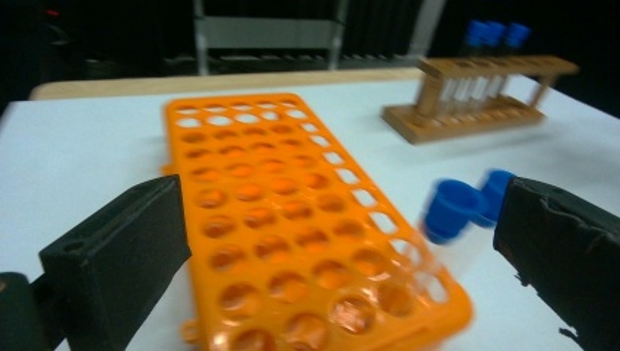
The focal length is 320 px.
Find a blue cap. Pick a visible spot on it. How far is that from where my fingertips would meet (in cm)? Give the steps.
Where the fingertips would meet: at (337, 197), depth ~ 11.4 cm
Blue cap: at (456, 202), depth ~ 10.5 cm
Forward = object depth - fingertip depth = 10.5 - 11.4 = -0.9 cm
Right of the fingertips ~ 3.9 cm
Down from the fingertips ~ 0.1 cm
Total distance = sqrt(forward**2 + right**2 + down**2) = sqrt((-0.9)**2 + 3.9**2 + 0.1**2) = 4.0 cm
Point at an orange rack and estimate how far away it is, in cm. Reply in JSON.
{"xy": [319, 277], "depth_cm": 15.5}
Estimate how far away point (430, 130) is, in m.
0.361
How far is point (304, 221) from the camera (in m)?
0.180
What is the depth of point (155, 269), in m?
0.074
